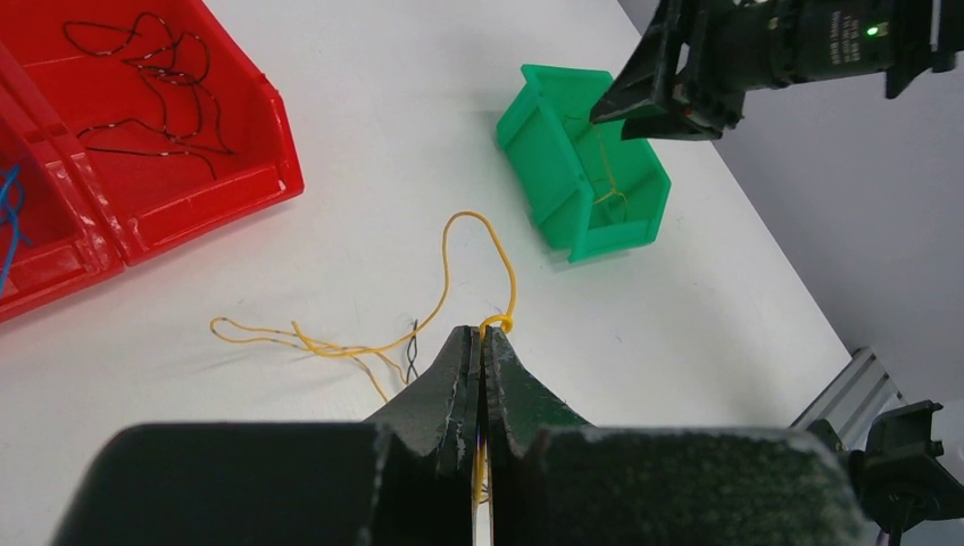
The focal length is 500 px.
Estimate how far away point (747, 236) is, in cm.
66.2
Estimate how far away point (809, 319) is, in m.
0.65
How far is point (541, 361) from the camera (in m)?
0.42
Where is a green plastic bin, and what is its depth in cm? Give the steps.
Location: (561, 150)
Endpoints: (542, 66), (622, 249)
Span in the image = √((622 − 542)² + (249 − 66)²) = 200 px
Real span ≈ 18.9 cm
Distance from the camera = focal length × real span / span in the image = 500 × 18.9 / 200 = 47.2 cm
